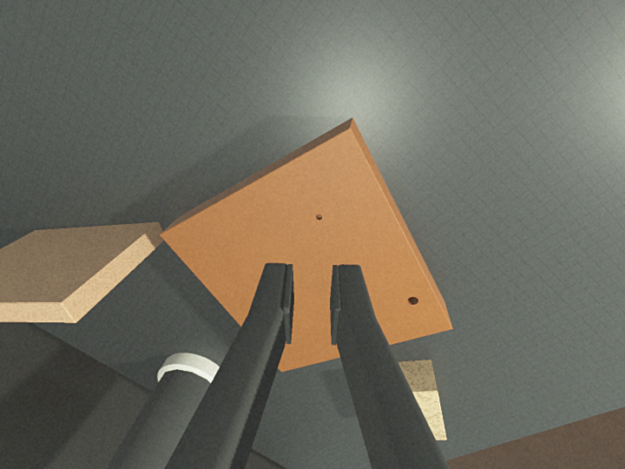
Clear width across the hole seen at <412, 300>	9 mm
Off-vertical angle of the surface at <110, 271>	0 deg
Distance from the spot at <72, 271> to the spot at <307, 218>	184 mm
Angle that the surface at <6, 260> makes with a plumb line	0 deg
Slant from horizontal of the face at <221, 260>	0 deg
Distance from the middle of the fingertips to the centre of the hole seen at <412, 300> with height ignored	133 mm
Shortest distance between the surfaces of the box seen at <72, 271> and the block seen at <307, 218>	24 mm
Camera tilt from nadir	32 deg
